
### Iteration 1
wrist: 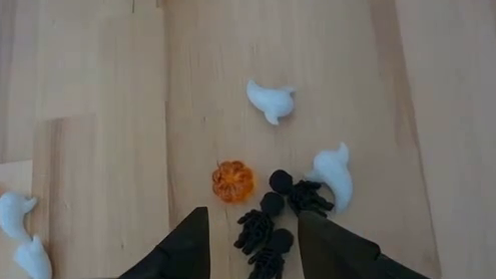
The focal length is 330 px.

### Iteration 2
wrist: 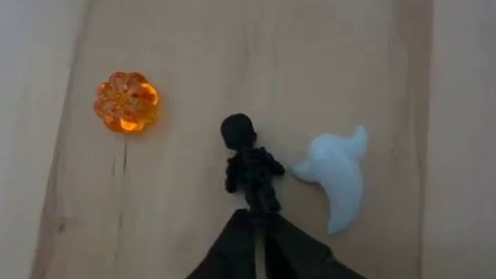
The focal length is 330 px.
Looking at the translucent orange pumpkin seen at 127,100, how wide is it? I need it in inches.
Around 0.9 inches across.
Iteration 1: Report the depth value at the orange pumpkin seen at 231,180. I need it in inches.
It's 6.8 inches away.
